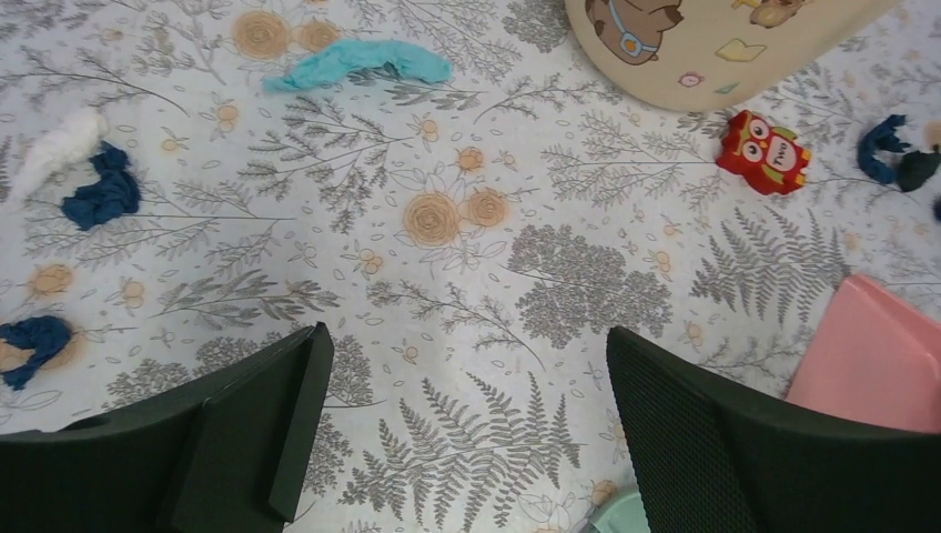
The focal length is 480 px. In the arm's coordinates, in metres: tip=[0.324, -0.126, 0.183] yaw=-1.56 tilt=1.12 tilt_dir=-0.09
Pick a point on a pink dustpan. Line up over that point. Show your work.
Pink dustpan: pixel (867, 378)
Going straight down, the gripper lands at: (413, 359)
Error right in the picture ≈ 0.362 m
Error up in the picture ≈ -0.010 m
Picture right, in the arm's axes = (cos(yaw), sin(yaw)) = (cos(-1.56), sin(-1.56)) = (0.011, -1.000)
Picture up, in the arm's axes = (-sin(yaw), cos(yaw)) = (1.000, 0.011)
Move = error right · picture right + error up · picture up = 0.362 · (0.011, -1.000) + (-0.010) · (1.000, 0.011) = (-0.006, -0.362) m
Target = tip + move = (0.324, -0.126) + (-0.006, -0.362) = (0.318, -0.488) m
Distance to move = √((-0.006)² + (-0.362)²) = 0.362 m
Lined up to begin with (within 0.02 m)? 0.362 ≥ 0.02, so no
